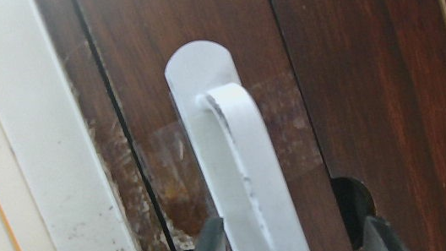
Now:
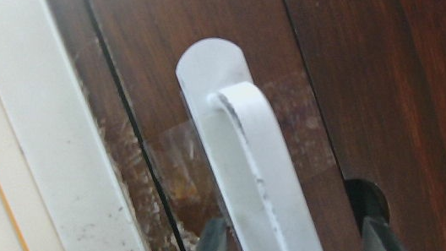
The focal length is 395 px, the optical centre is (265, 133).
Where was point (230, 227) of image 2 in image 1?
[222, 226]
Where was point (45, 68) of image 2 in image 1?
[35, 69]
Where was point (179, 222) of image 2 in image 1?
[169, 221]
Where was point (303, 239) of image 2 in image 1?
[289, 236]
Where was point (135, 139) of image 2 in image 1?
[125, 140]
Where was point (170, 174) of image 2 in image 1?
[159, 174]
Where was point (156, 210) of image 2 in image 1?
[146, 209]
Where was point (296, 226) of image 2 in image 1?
[282, 224]
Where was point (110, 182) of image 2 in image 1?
[100, 182]
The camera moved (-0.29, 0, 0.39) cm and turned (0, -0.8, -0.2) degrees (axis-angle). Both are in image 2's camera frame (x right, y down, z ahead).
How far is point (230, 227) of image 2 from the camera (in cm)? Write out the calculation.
Match in image 1: (222, 226)
Lens distortion: small
With the camera's turn undone = (222, 226) rotated by (0, 0.8, 0.2) degrees = (227, 226)
Parallax in x = 227 - 230 = -3 px, too small to triangulate
Depth by eye ≈ 16.9 cm
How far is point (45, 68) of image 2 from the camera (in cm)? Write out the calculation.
Match in image 1: (35, 69)
Lens distortion: small
With the camera's turn undone = (35, 69) rotated by (0, 0.8, 0.2) degrees = (43, 69)
Parallax in x = 43 - 45 = -2 px, too small to triangulate
Depth by eye ≈ 15.2 cm
